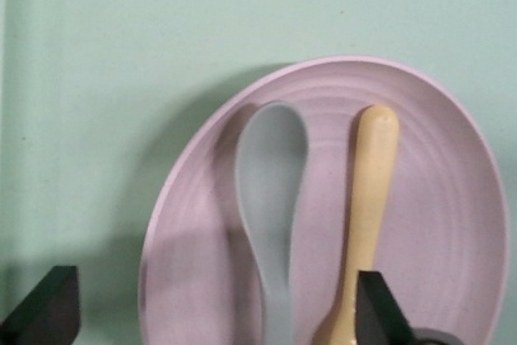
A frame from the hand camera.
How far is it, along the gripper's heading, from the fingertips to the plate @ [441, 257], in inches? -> Looks like 3.8 in.
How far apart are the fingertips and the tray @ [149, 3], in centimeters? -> 12.4 cm from the fingertips.
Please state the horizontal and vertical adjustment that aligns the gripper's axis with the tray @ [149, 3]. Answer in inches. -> To line the gripper up with the tray @ [149, 3] in its own frame, it should move 1.3 in to the left and 4.1 in up.
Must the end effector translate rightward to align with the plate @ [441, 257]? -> yes
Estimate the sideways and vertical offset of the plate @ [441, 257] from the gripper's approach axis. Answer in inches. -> The gripper should go 4.4 in to the right and 0.9 in down.
